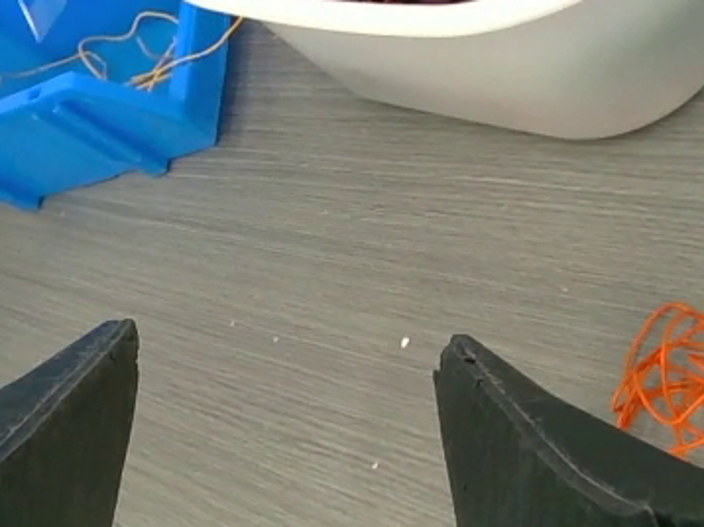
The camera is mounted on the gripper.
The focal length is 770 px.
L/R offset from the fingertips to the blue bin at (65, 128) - 14 cm left.
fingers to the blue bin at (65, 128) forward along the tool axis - 28 cm.
